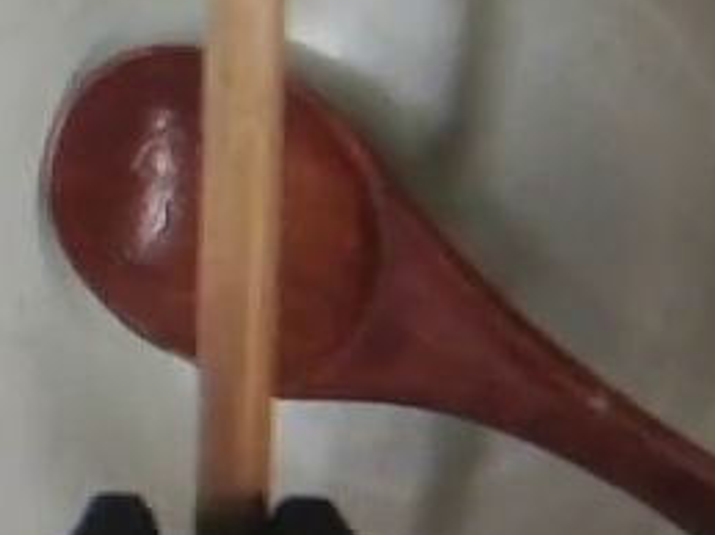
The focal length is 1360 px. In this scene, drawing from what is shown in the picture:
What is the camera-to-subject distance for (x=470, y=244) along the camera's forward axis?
179 millimetres

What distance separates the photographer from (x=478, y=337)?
148 mm

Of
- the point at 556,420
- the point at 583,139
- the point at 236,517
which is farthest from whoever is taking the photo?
the point at 583,139

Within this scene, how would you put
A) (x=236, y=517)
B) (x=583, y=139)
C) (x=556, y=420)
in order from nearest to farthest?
(x=236, y=517) < (x=556, y=420) < (x=583, y=139)

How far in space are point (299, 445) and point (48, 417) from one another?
3.6 centimetres

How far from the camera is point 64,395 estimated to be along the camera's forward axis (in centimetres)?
17.9

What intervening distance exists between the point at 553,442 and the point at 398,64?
0.188 ft

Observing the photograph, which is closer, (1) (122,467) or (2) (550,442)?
(2) (550,442)

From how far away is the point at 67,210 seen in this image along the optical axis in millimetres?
171

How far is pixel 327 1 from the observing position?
0.584ft

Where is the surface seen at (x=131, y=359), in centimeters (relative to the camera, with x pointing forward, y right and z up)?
(18.6, -3.1, -1.3)

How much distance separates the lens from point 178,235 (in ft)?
0.540

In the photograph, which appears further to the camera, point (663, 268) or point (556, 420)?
point (663, 268)

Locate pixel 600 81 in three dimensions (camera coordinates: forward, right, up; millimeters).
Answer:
(170, 29, 23)

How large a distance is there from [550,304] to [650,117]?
0.027 meters

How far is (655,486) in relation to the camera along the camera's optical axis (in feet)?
0.453

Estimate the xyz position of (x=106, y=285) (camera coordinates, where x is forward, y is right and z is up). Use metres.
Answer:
(0.171, -0.032, -0.002)

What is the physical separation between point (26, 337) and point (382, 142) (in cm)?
5.3

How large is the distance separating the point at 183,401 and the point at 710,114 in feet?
0.254

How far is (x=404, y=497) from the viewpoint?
0.619 feet

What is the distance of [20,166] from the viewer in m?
0.172

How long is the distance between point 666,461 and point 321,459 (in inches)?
2.53

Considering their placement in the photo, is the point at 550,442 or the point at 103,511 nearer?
the point at 103,511
